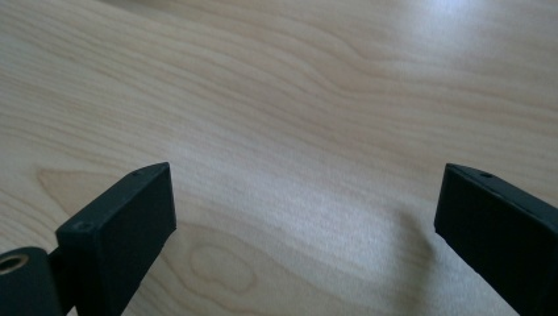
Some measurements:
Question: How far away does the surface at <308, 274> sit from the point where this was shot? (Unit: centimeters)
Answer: 9.8cm

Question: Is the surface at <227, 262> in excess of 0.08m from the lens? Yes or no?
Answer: Yes

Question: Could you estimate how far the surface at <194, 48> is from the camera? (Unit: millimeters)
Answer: 154mm

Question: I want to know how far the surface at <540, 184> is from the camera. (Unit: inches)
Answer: 4.4in

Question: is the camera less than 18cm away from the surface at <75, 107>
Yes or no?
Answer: Yes

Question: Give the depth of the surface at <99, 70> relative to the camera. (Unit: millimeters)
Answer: 148mm

